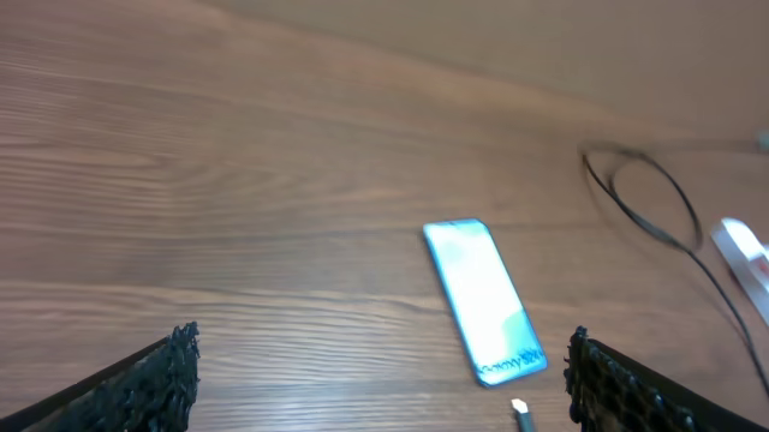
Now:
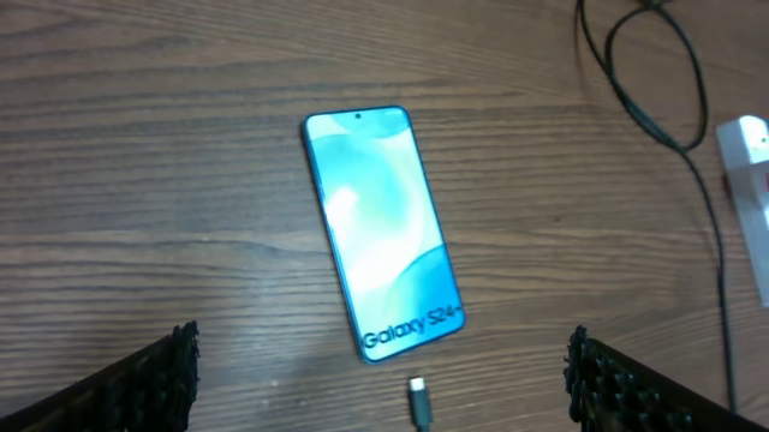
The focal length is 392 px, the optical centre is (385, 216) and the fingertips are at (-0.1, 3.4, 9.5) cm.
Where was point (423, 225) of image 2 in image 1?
[508, 294]
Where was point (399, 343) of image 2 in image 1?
[505, 375]
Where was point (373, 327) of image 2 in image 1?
[486, 361]
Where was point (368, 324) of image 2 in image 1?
[482, 359]
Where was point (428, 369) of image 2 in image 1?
[528, 399]
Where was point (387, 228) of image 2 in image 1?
[486, 294]
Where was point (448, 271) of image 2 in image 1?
[530, 328]
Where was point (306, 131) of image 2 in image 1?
[425, 233]
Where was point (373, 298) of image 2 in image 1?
[482, 341]
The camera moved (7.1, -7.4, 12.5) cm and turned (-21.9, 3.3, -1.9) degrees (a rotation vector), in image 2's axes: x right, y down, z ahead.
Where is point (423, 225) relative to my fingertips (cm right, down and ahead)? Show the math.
Match in image 1: (508, 294)
Lens distortion: small
With the camera's turn undone = (508, 294) rotated by (21.9, -3.3, 1.9) degrees = (483, 146)
Parallax in y = 146 - 225 = -79 px
Pixels from centre = 146 - 216 = -70 px
Depth = (focal length * move down - pixels from centre * move ahead) / parallax = (392 * (-7.4) - (-70) * 12.5) / (-79) = (-2900.8 - (-875)) / (-79) = -2025.8 / (-79) = 25.6 cm
Right of the camera = (x - centre x) * depth / focal length = (423 - 385) * 25.6 / 392 = 2.5 cm
Down from the camera = (y - centre y) * depth / focal length = (225 - 216) * 25.6 / 392 = 0.6 cm
From the fingertips = (right, down, depth) - fingertips = (2.5, 0.6, 25.6) - (-0.1, 3.4, 9.5) = (2.6, -2.8, 16.1) cm
Between the fingers? no
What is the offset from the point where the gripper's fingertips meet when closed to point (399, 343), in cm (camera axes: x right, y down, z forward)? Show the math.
Match in image 1: (505, 375)
Lens distortion: small
With the camera's turn undone = (505, 375) rotated by (21.9, -3.3, 1.9) degrees = (470, 219)
Parallax in y = 219 - 343 = -124 px
Pixels from centre = 219 - 216 = 3 px
Depth = (focal length * move down - pixels from centre * move ahead) / parallax = (392 * (-7.4) - 3 * 12.5) / (-124) = (-2900.8 - 37.5) / (-124) = -2938.3 / (-124) = 23.7 cm
Right of the camera = (x - centre x) * depth / focal length = (399 - 385) * 23.7 / 392 = 0.8 cm
Down from the camera = (y - centre y) * depth / focal length = (343 - 216) * 23.7 / 392 = 7.7 cm
From the fingertips = (right, down, depth) - fingertips = (0.8, 7.7, 23.7) - (-0.1, 3.4, 9.5) = (0.9, 4.3, 14.2) cm
Between the fingers? no
